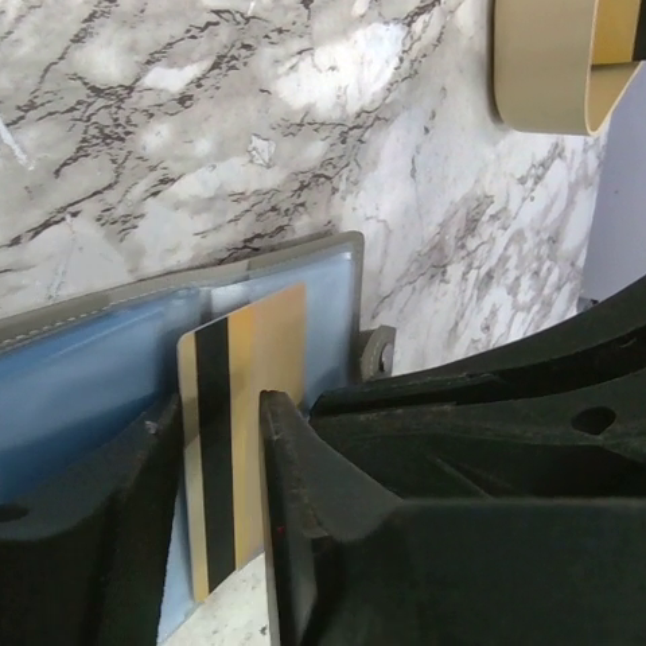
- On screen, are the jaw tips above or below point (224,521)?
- Above
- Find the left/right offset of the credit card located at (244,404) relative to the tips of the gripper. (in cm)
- 0.6 centimeters right
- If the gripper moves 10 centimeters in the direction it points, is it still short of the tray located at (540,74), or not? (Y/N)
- Y
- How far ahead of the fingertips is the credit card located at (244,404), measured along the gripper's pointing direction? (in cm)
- Approx. 0.7 centimeters
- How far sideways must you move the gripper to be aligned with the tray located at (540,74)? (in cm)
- 13.8 centimeters right
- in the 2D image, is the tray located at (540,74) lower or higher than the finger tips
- Higher
